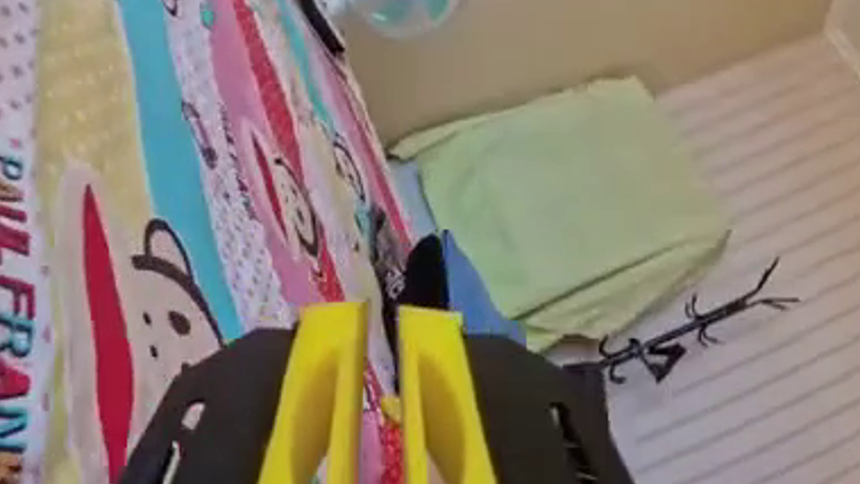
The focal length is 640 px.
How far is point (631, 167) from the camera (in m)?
2.544
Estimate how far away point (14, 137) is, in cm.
32.9
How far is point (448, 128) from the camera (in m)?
2.707
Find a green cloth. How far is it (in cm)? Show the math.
Pixel: (582, 214)
Endpoints: (514, 110), (642, 317)
Size in pixels = √((642 - 514)² + (317 - 110)²) = 243 px
True size ≈ 103.4 cm
Distance from the camera = focal length · true size / size in pixels = 640 · 103.4 / 243 = 272.3 cm
